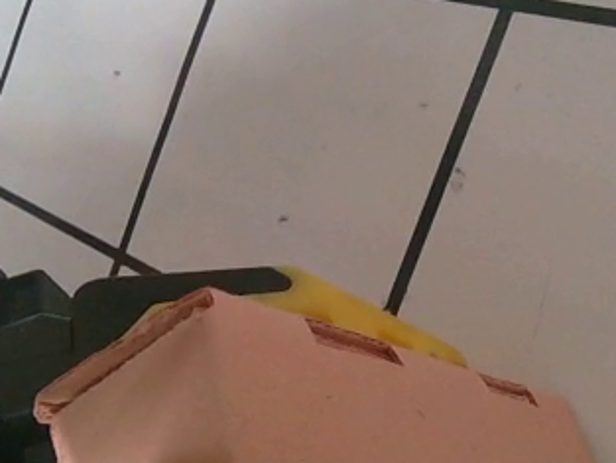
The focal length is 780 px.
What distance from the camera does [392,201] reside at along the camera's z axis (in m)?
0.198

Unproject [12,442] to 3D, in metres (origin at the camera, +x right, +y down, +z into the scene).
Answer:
(-0.048, 0.034, 0.124)

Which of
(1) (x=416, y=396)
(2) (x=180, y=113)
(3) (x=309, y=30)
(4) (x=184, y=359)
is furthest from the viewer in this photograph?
(2) (x=180, y=113)

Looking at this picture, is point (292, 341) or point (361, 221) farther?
point (361, 221)

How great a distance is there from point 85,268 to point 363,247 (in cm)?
10.8

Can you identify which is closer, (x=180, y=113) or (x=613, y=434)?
(x=613, y=434)

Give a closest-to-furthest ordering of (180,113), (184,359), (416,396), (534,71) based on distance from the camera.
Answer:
1. (184,359)
2. (416,396)
3. (534,71)
4. (180,113)

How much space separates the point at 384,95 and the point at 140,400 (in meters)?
0.130

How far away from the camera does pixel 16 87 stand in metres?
0.303

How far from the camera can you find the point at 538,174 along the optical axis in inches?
7.02

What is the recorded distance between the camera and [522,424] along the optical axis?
142 millimetres

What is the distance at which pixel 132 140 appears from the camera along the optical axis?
258mm

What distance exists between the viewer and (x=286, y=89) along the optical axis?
0.738 ft

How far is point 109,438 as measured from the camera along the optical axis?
9.8cm

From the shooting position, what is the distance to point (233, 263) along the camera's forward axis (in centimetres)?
22.5

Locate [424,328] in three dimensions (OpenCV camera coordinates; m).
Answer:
(0.028, 0.023, 0.187)

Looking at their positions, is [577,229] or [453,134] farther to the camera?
[453,134]

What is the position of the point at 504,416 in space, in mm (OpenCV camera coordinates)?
(35, 33, 139)

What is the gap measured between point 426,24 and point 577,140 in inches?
2.05

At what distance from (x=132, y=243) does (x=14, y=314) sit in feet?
0.275

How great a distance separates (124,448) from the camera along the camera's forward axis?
9.5 cm

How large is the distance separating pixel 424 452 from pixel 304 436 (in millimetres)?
26

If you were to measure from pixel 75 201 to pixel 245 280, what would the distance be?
0.146m
